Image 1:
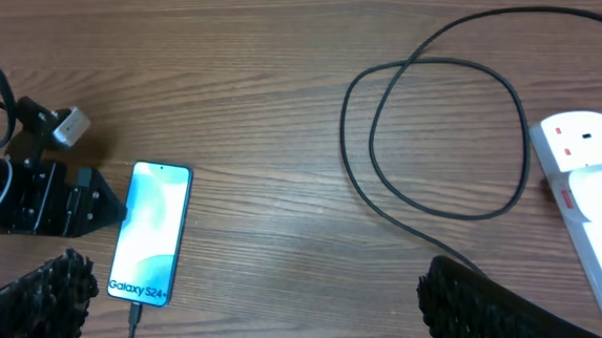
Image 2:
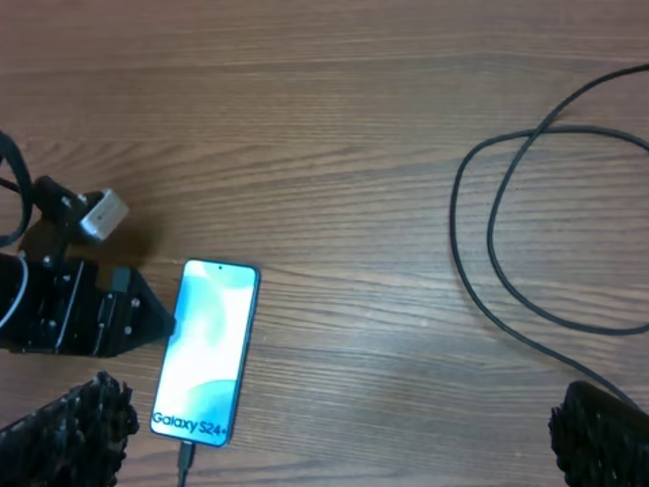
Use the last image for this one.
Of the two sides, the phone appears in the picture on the left.
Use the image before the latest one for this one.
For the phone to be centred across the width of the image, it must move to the right.
